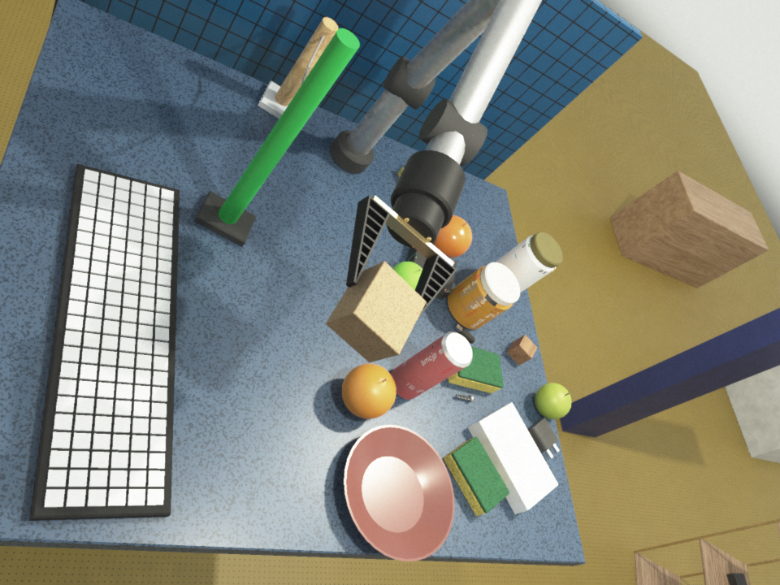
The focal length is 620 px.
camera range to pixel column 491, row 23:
0.726 m
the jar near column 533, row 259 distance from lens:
1.073 m
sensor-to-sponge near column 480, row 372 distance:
1.005 m
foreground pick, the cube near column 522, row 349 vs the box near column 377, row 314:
the box
